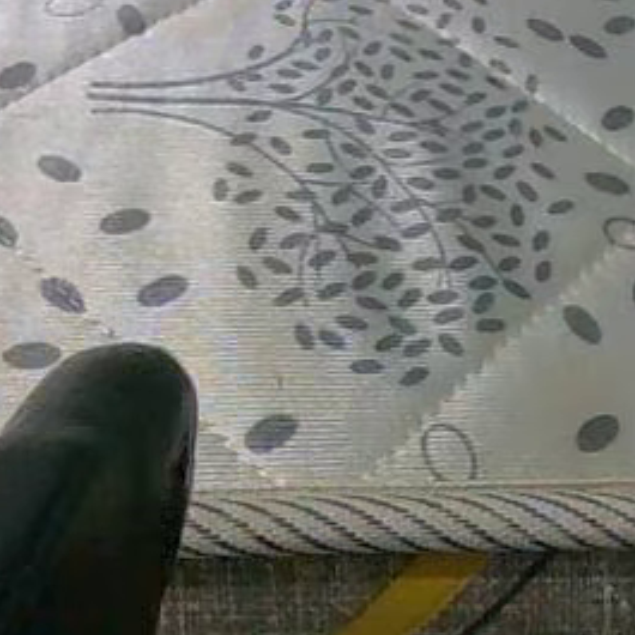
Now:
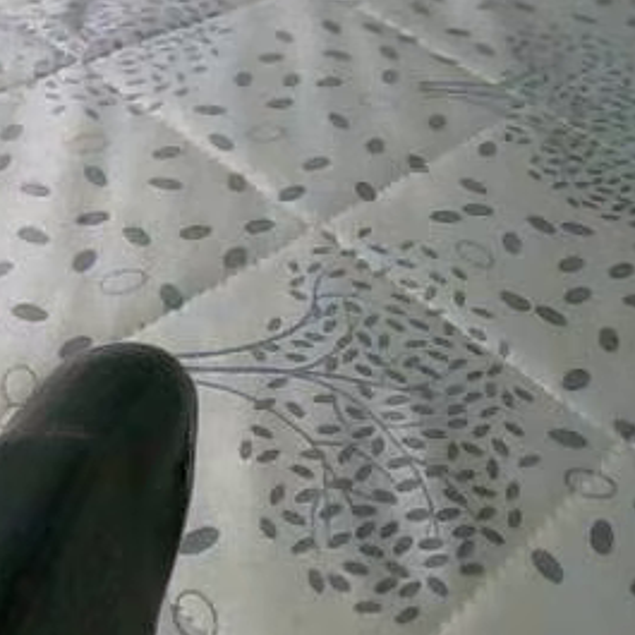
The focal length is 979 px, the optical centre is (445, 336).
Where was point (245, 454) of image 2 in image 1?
[220, 194]
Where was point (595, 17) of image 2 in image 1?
out of view
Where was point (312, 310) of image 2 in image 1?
[301, 36]
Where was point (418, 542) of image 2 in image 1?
[427, 295]
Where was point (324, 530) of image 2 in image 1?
[314, 280]
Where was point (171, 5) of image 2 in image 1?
out of view
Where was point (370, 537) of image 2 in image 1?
[369, 289]
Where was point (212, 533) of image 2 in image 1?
[178, 282]
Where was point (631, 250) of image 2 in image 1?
out of view
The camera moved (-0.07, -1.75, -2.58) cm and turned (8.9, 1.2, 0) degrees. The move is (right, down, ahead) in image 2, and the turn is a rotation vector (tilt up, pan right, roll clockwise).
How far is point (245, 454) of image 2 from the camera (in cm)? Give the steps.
Same point in image 1: (220, 194)
Lens distortion: small
Corrected for the turn = (220, 194) rotated by (-8.9, -1.2, 0) degrees = (201, 347)
Shift in y = 347 - 454 = -107 px
Pixels from centre = 347 - 336 = 11 px
Depth = (focal length · move down - pixels from centre · move ahead) / shift = (979 · (-1.75) - 11 · (-2.58)) / (-107) = (-1713.25 - (-28.38)) / (-107) = -1684.87 / (-107) = 15.7 cm
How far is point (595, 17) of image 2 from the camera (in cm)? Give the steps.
Same point in image 1: out of view, so can't triangulate
Depth ≈ 27.1 cm
